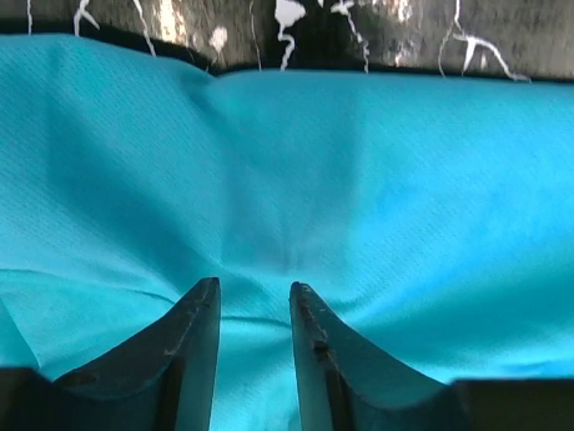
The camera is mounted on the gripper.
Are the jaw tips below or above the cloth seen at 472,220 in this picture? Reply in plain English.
In the picture, the jaw tips are below the cloth seen at 472,220.

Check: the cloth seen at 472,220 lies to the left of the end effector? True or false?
false

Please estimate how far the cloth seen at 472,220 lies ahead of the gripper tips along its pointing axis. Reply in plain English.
The gripper's remaining advance to be level with the cloth seen at 472,220 is 2.1 centimetres.

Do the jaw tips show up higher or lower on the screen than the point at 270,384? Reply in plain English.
The jaw tips are higher in the photo.

